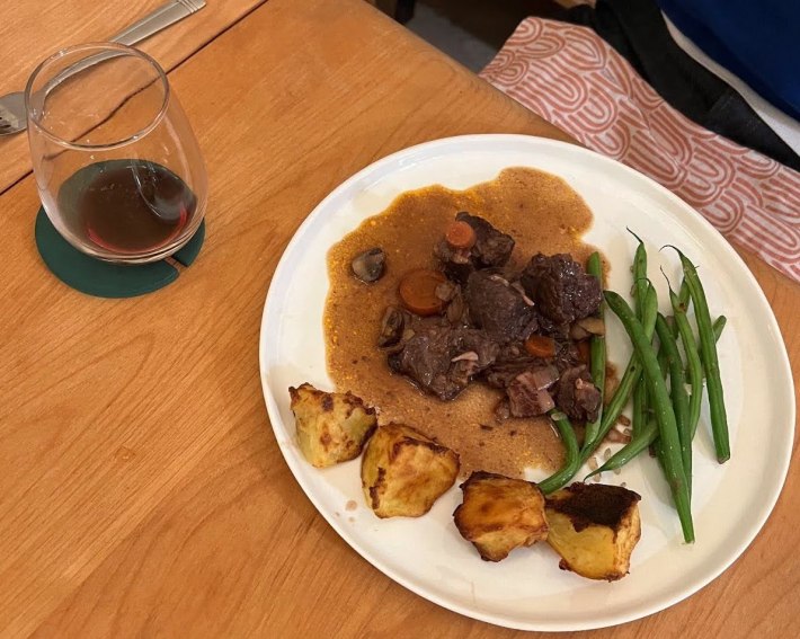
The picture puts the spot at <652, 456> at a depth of 62.0 cm.
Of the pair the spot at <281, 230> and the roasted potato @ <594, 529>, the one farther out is the spot at <281, 230>.
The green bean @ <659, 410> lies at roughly 61.5 cm from the camera.
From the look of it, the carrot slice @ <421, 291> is 65.8 cm from the camera.
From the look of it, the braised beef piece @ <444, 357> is 62.2 cm from the camera.
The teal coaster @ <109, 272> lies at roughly 63.9 cm from the camera.
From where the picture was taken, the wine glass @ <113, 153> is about 57.8 cm away.
